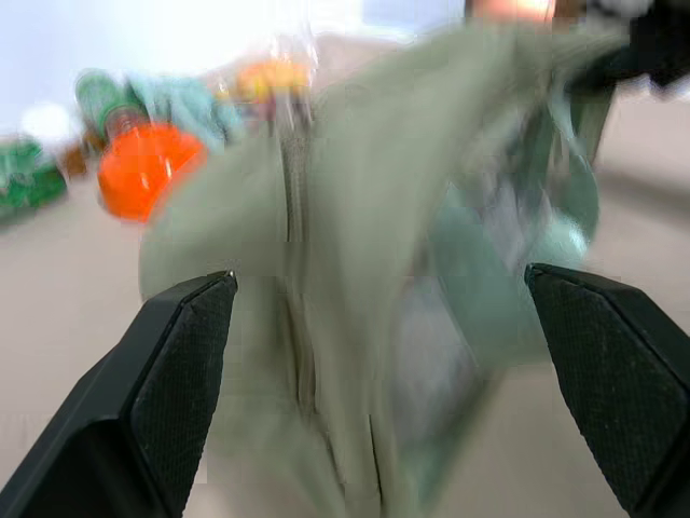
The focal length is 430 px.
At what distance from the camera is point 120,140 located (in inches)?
14.60

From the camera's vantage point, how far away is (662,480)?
6.2 cm

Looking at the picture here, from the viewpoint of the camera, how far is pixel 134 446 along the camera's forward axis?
2.27 inches

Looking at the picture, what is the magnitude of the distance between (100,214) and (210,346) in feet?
1.161

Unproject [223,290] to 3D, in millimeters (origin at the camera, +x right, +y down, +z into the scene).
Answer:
(-27, 7, 95)

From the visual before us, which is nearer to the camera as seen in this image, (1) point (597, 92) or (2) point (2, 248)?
(1) point (597, 92)

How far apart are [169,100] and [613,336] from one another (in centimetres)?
49.6

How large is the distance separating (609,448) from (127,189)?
1.233ft

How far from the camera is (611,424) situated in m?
0.071

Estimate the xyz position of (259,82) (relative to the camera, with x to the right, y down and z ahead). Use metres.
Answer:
(-0.108, -0.221, 0.530)

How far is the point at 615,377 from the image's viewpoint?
0.231ft

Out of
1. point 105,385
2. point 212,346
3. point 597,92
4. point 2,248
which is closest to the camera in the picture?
point 105,385

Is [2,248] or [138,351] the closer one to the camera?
[138,351]

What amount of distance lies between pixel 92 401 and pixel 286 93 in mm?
532

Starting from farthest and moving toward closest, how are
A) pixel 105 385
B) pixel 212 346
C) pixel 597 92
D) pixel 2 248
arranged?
pixel 2 248 → pixel 597 92 → pixel 212 346 → pixel 105 385

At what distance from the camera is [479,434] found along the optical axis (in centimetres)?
19.5

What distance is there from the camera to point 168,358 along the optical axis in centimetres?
6.6

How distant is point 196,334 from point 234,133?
1.391 feet

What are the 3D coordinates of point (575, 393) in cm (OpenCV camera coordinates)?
(4.5, 2.7, 8.3)

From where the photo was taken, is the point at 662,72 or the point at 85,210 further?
the point at 85,210

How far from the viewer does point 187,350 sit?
7.3 centimetres

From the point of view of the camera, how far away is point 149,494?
6.2 centimetres
